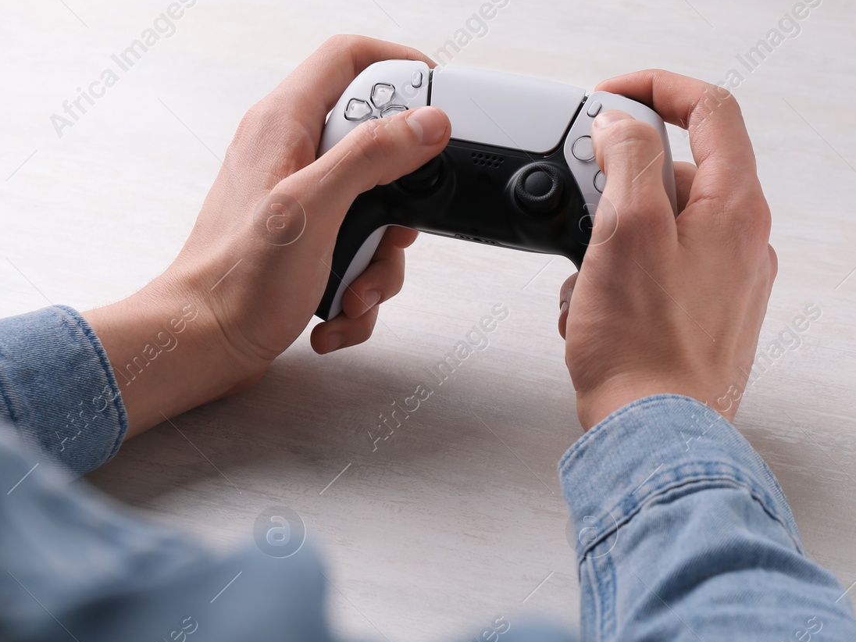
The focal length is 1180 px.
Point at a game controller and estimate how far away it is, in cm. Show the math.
Pixel: (479, 163)
Opposite edges: (320, 153), (667, 138)
Size in pixels = sqrt((667 - 320)**2 + (153 - 138)**2) = 347 px
Physical size ~ 15.0 cm
Depth = focal length * physical size / size in pixels = 1180 * 15.0 / 347 = 51.0 cm
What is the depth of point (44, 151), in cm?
62.9
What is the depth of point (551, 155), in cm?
49.8
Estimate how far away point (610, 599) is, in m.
0.38
